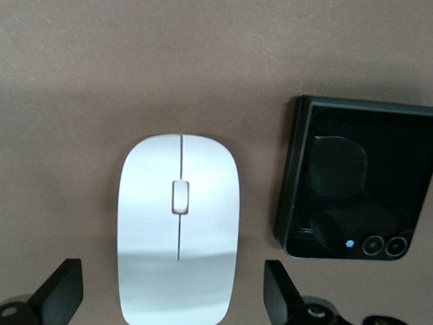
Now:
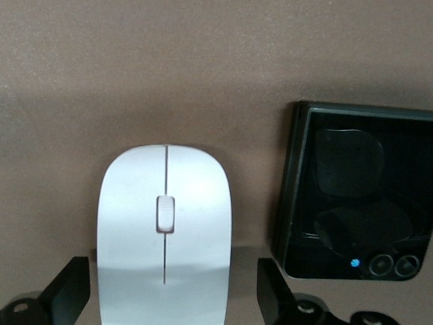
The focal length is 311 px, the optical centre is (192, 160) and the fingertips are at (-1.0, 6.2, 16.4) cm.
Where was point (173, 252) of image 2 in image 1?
[186, 232]
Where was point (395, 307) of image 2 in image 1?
[385, 285]
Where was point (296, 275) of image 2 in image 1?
[297, 254]
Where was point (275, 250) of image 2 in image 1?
[277, 232]
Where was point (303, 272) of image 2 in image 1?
[302, 252]
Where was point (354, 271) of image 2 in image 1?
[348, 251]
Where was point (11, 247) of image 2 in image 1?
[34, 227]
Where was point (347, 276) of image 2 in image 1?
[343, 256]
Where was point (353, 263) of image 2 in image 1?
[348, 243]
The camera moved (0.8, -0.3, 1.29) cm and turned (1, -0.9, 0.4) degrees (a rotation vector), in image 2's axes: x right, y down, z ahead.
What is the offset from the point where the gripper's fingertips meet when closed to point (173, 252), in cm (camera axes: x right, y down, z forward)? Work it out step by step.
Same point in image 1: (186, 232)
Lens distortion: small, but the parallax is too slight for a reliable depth
Depth ≈ 12.8 cm
Right of the camera = (x - centre x) · depth / focal length = (173 - 192) · 12.8 / 311 = -0.8 cm
Down from the camera = (y - centre y) · depth / focal length = (252 - 160) · 12.8 / 311 = 3.8 cm
From the fingertips = (right, down, depth) - fingertips = (-0.8, 3.8, 12.8) - (-1.0, 6.2, 16.4) = (0.2, -2.4, -3.6) cm
Between the fingers? no
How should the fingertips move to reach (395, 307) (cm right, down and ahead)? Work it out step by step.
Same point in image 1: (385, 285)
Lens distortion: small
Corrected for the turn = (385, 285) rotated by (-1, 0.9, -0.4) degrees = (394, 291)
Disparity in y = 291 - 307 = -16 px
Pixels from centre = 291 - 160 = 131 px
Depth = (focal length · move down - pixels from centre · move ahead) / disparity = (311 · (-0.3) - 131 · 1.29) / (-16) = (-93.3 - 168.99) / (-16) = -262.29 / (-16) = 16.4 cm
Right of the camera ≈ 10.8 cm
Down from the camera ≈ 7.9 cm
From the fingertips = (right, down, depth) - fingertips = (10.8, 7.9, 16.4) - (-1.0, 6.2, 16.4) = (11.8, 1.7, 0.0) cm
Between the fingers? no
